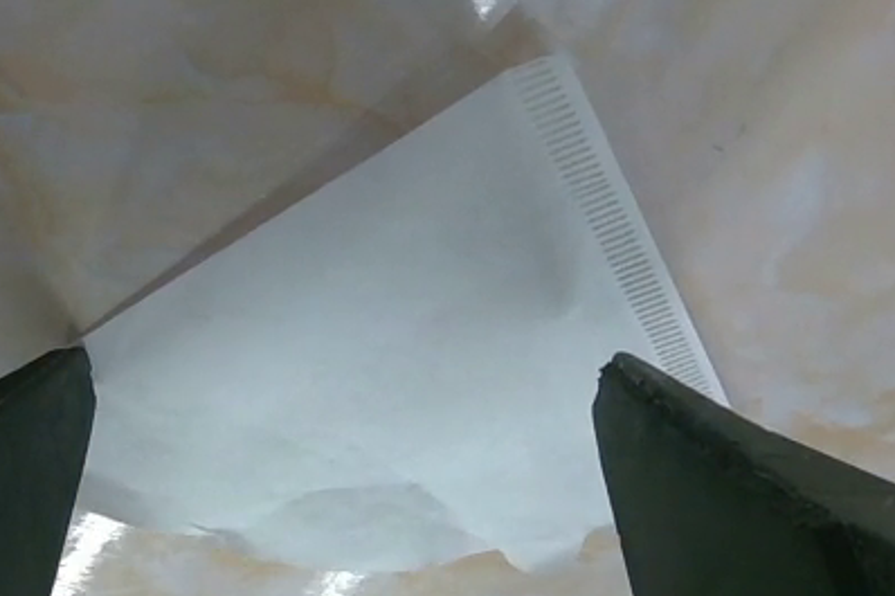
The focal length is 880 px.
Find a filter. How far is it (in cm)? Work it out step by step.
Location: (356, 394)
Opposite edges: (189, 531), (652, 241)
Span in the image = √((652 - 189)² + (531 - 241)²) = 546 px
True span ≈ 10.6 cm
Distance = focal length · true span / span in the image = 880 · 10.6 / 546 = 17.1 cm
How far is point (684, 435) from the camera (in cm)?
10.9
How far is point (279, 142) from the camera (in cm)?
13.1
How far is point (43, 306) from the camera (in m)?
0.141
